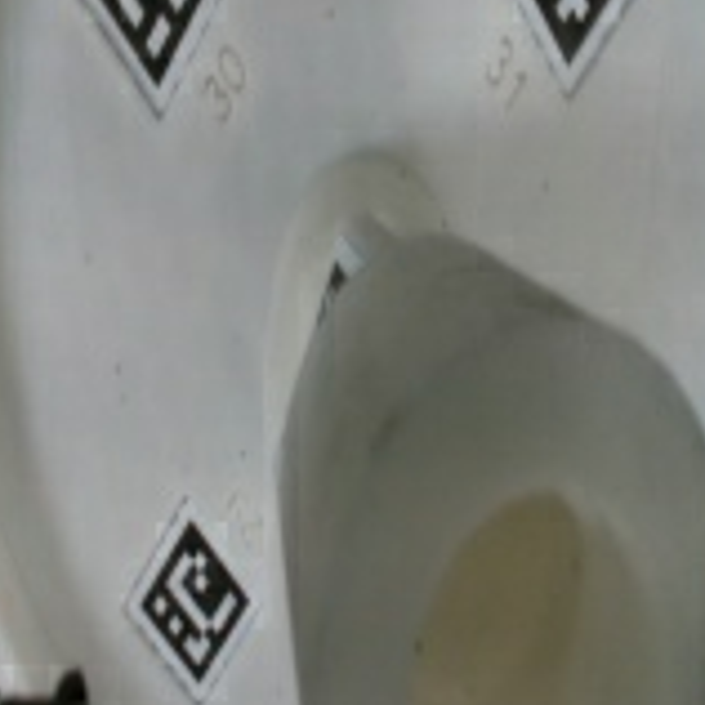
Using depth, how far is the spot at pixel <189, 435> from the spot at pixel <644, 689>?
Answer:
about 4.6 inches
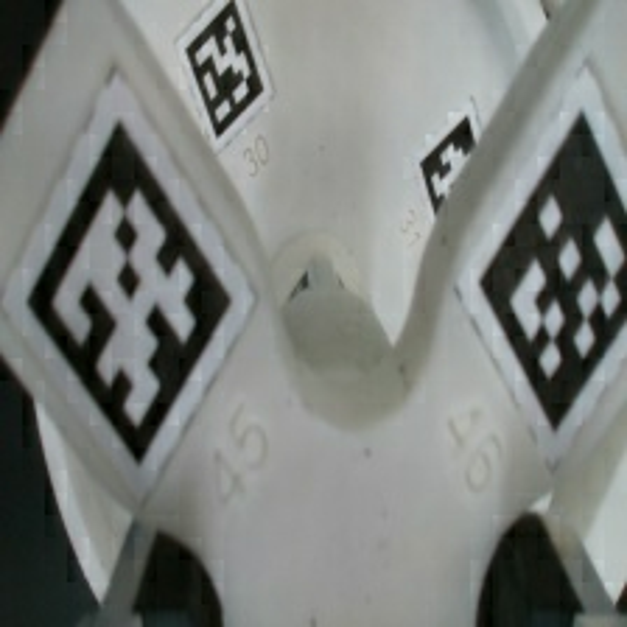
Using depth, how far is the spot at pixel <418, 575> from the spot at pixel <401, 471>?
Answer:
about 0.4 inches
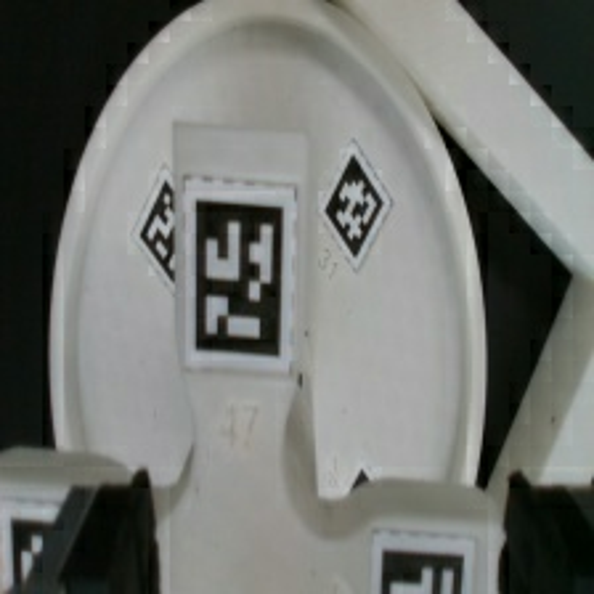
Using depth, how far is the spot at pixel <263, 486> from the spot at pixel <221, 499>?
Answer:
about 0.4 inches
